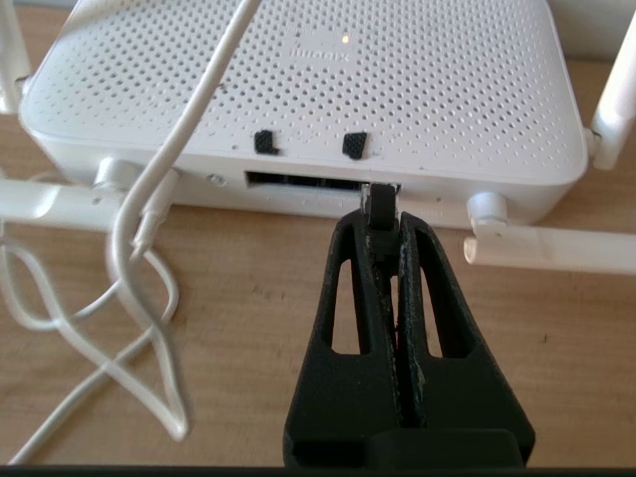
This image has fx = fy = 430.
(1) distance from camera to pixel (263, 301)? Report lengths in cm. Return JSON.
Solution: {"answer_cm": 18}
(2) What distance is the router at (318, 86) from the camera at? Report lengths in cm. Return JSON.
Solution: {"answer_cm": 19}
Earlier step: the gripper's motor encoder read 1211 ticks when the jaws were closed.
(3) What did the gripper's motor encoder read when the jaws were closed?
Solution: 1211 ticks
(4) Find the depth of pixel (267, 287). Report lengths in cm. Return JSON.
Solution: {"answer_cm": 19}
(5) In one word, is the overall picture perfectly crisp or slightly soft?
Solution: Soft
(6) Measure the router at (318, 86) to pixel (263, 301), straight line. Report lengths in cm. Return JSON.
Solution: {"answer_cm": 9}
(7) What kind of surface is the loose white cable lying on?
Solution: A wooden surface
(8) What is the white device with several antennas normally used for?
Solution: It is used to provide a wireless internet connection to nearby devices.
